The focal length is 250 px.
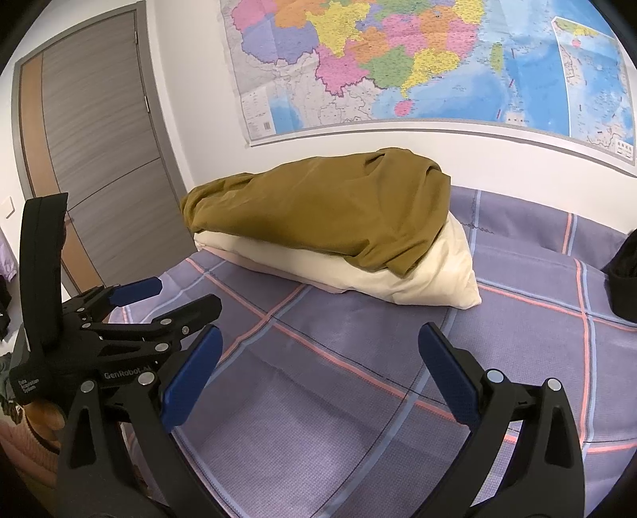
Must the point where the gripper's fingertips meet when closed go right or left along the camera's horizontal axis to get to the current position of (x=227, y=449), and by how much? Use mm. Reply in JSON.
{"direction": "left", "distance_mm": 69}

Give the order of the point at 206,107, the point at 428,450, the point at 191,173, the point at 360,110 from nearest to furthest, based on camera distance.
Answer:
the point at 428,450
the point at 360,110
the point at 206,107
the point at 191,173

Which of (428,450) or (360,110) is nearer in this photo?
(428,450)

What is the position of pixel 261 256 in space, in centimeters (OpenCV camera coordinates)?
(-6.3, -0.1, 26.6)

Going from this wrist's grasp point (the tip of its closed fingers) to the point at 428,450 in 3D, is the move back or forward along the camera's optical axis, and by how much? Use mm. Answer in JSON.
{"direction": "back", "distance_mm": 22}

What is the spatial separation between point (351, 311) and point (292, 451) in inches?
5.29

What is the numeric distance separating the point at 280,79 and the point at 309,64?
84mm

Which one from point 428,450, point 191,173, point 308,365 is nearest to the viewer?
point 428,450

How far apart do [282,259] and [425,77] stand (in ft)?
0.966

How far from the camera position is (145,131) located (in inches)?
33.76

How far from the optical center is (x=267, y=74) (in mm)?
393

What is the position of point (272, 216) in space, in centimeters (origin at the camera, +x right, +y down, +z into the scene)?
(-4.5, -4.0, 23.5)

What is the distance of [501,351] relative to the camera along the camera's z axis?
0.483 feet

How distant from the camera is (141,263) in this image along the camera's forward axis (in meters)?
1.027

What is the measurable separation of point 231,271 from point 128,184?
3.430 feet

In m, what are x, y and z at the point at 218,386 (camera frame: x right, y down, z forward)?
(-0.086, 0.112, 0.177)

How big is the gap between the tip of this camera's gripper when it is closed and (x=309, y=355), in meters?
0.079

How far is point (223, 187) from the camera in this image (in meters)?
0.419

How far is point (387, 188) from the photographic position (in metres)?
0.222

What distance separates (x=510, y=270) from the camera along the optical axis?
0.204 metres

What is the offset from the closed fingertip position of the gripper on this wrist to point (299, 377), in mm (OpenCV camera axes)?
(-16, 59, 48)

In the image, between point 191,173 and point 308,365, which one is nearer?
point 308,365

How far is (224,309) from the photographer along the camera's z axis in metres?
0.260

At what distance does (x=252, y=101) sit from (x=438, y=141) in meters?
0.434

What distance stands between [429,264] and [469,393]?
0.143 m

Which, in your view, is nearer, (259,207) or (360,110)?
(259,207)

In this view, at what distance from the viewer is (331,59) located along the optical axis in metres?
0.295
